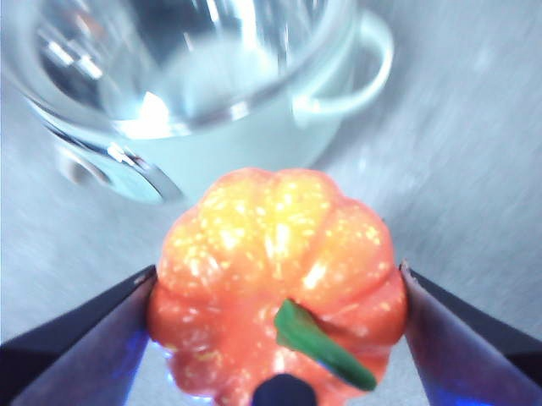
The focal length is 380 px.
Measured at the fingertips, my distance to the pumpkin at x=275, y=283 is 3.1 centimeters.
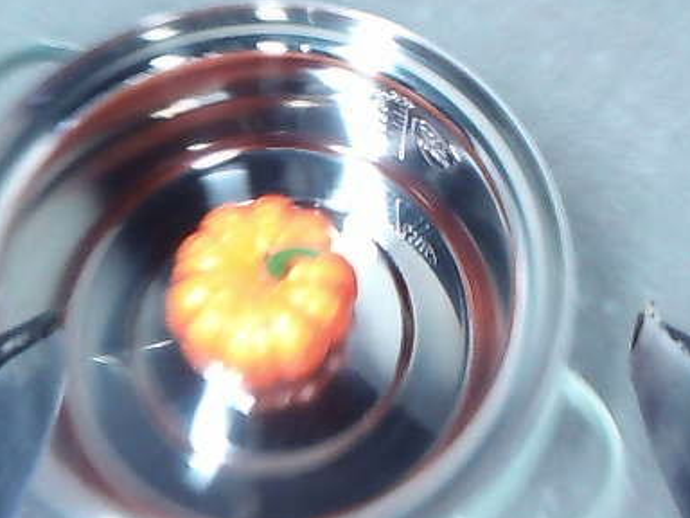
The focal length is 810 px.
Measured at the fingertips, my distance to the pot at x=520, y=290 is 18.5 centimeters.
